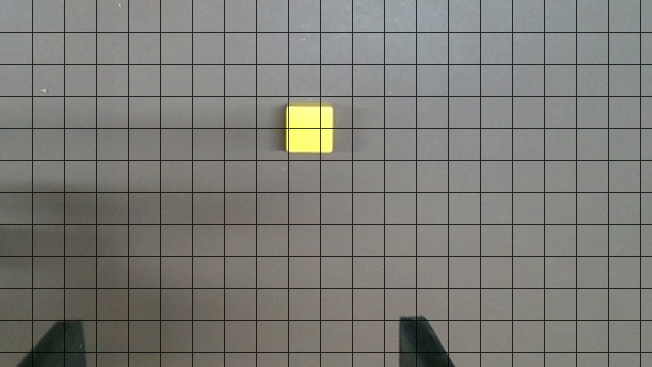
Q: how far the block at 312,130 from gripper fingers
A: 42.0 cm
